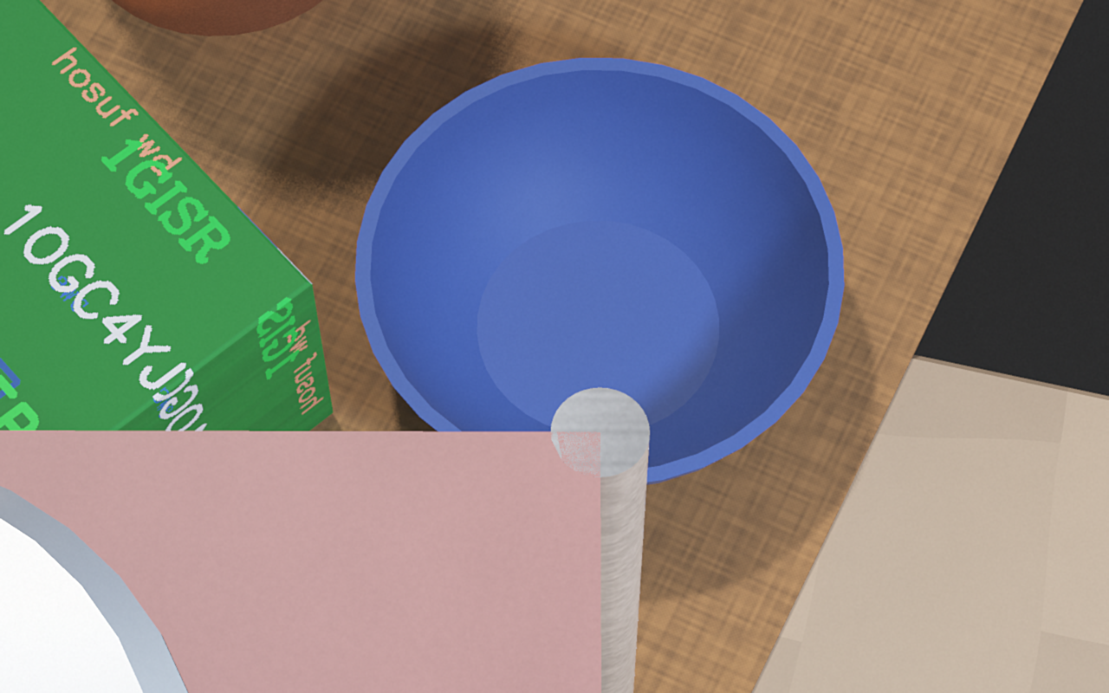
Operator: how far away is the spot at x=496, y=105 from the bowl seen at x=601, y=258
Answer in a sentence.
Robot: The distance is about 39 millimeters.
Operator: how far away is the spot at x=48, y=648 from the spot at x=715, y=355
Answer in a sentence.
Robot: The distance is about 326 millimeters.
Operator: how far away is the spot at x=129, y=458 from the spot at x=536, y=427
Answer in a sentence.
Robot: The distance is about 261 millimeters.
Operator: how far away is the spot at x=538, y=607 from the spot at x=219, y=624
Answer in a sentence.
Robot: The distance is about 35 millimeters.
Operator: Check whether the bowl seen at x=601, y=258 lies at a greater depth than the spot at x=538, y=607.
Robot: yes
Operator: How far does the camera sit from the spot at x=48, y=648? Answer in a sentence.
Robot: It's roughly 273 millimeters from the lens.
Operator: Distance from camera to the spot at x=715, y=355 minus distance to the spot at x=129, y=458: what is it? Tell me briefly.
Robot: by 266 millimeters
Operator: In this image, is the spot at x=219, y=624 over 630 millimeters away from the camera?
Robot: no
